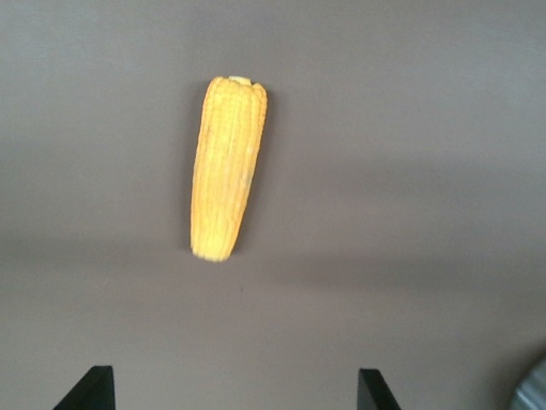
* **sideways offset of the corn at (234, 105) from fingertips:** 0.5 inches to the left
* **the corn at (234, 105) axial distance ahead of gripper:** 6.6 inches
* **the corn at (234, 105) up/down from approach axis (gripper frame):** 5.3 inches up
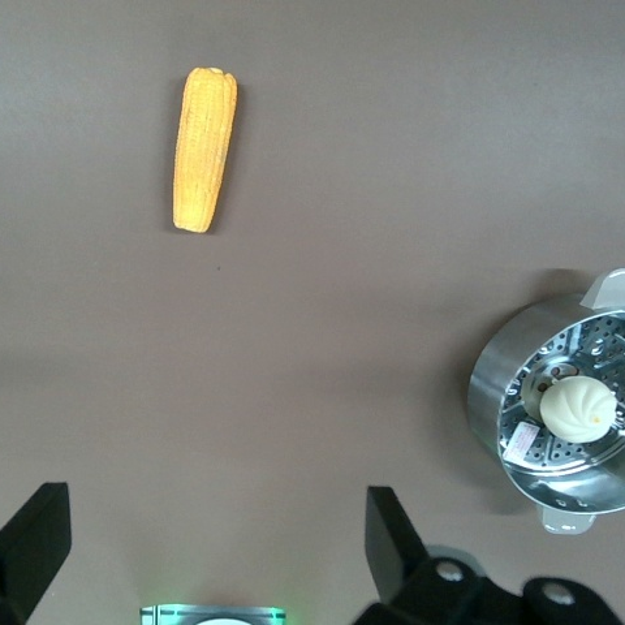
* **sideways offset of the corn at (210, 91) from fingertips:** 1.1 inches to the left
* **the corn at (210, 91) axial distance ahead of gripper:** 13.0 inches
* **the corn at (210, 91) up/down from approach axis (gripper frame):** 9.0 inches up
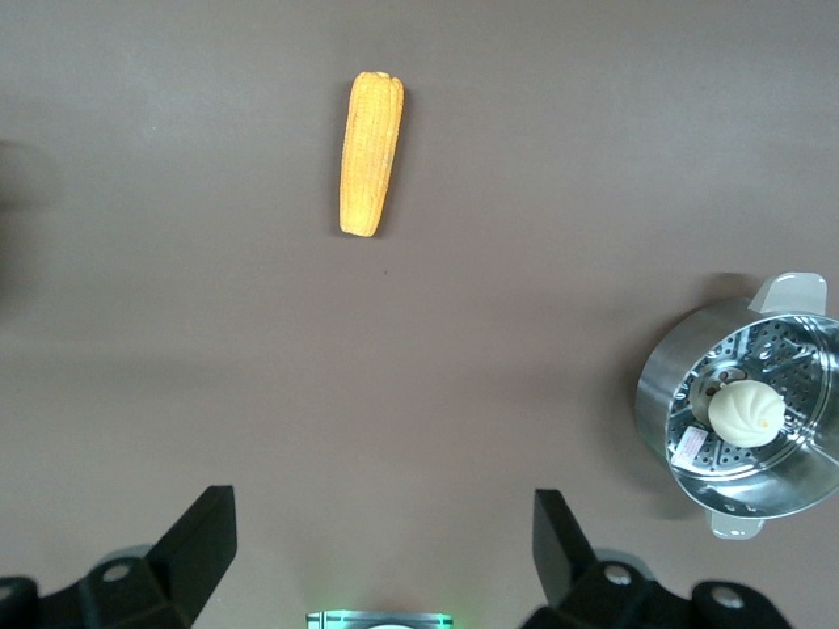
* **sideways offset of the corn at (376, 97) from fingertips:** 1.1 inches to the left
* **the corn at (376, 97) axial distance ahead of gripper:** 13.1 inches
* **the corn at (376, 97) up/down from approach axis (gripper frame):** 8.9 inches up
